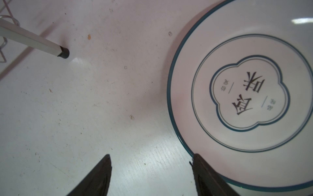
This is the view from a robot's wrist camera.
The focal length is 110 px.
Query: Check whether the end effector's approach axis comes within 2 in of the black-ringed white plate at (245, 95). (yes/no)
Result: no
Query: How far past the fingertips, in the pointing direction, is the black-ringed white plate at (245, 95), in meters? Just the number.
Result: 0.059
